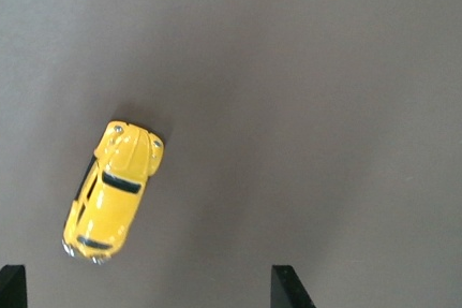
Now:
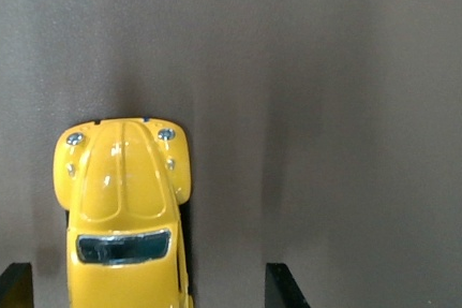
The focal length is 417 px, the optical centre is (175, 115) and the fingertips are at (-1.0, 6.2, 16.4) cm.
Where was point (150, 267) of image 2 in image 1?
[128, 196]
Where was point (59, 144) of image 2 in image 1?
[109, 127]
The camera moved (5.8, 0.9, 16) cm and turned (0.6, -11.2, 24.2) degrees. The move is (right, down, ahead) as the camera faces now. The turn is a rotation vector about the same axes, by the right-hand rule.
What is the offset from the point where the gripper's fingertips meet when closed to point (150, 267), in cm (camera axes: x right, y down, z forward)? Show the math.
Match in image 1: (128, 196)
Lens distortion: small
Without the rotation = (128, 196) rotated by (-0.6, 11.2, -24.2) degrees = (246, 196)
Disparity in x = 246 − 150 = 96 px
Pixels from centre = 246 − 175 = 71 px
Depth = (focal length × move right − pixels from centre × move ahead) ÷ disparity = (417 × 5.8 − 71 × 16) ÷ 96 = (2418.6 − 1136) ÷ 96 = 1282.6 ÷ 96 = 13.4 cm
Right of the camera = (x − centre x) × depth ÷ focal length = (150 − 175) × 13.4 ÷ 417 = -0.8 cm
Down from the camera = (y − centre y) × depth ÷ focal length = (267 − 115) × 13.4 ÷ 417 = 4.9 cm
Offset = (right, down, depth) − fingertips = (-0.8, 4.9, 13.4) − (-1.0, 6.2, 16.4) = (0.2, -1.3, -3.0) cm
Would the fingertips close on that exact spot? maybe
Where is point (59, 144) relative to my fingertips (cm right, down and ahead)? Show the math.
Match in image 1: (109, 127)
Lens distortion: small
Without the rotation = (109, 127) rotated by (-0.6, 11.2, -24.2) degrees = (200, 140)
Disparity in x = 200 − 59 = 141 px
Pixels from centre = 200 − 175 = 25 px
Depth = (focal length × move right − pixels from centre × move ahead) ÷ disparity = (417 × 5.8 − 25 × 16) ÷ 141 = (2418.6 − 400) ÷ 141 = 2018.6 ÷ 141 = 14.3 cm
Right of the camera = (x − centre x) × depth ÷ focal length = (59 − 175) × 14.3 ÷ 417 = -4.0 cm
Down from the camera = (y − centre y) × depth ÷ focal length = (144 − 115) × 14.3 ÷ 417 = 1.0 cm
Offset = (right, down, depth) − fingertips = (-4.0, 1.0, 14.3) − (-1.0, 6.2, 16.4) = (-3.0, -5.2, -2.1) cm
Would the fingertips close on that exact spot? no
